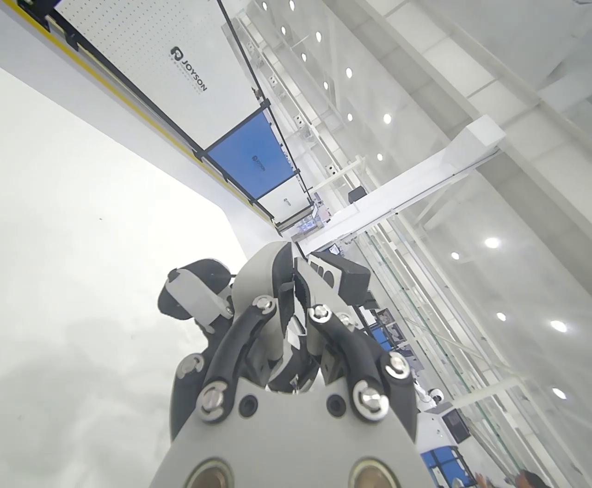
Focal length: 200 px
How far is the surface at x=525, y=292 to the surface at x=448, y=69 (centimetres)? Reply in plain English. 313 centimeters or so.
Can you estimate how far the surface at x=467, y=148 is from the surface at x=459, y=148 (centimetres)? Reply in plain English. Approximately 8 centimeters.
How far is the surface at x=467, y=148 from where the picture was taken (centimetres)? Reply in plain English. It's about 222 centimeters away.
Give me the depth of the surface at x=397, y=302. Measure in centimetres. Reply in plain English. That's 456 centimeters.
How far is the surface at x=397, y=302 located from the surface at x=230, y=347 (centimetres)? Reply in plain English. Around 527 centimeters.
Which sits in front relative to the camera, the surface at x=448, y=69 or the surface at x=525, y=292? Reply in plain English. The surface at x=448, y=69 is nearer the lens.
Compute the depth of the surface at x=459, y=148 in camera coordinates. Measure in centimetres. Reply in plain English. Close to 228 centimeters.
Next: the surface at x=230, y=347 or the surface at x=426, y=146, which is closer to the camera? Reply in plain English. The surface at x=230, y=347.
